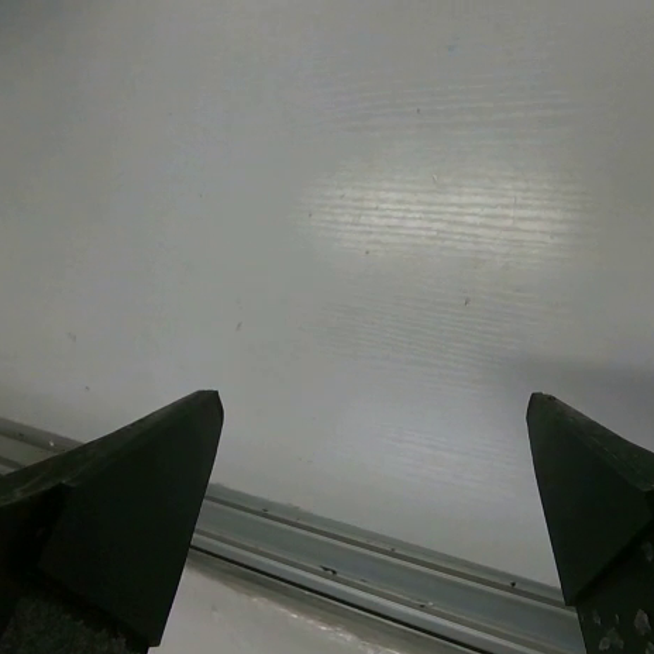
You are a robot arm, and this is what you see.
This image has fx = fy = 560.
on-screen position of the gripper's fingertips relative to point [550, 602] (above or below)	above
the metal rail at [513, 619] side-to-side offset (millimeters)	right 70
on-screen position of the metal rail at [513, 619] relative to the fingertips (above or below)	below
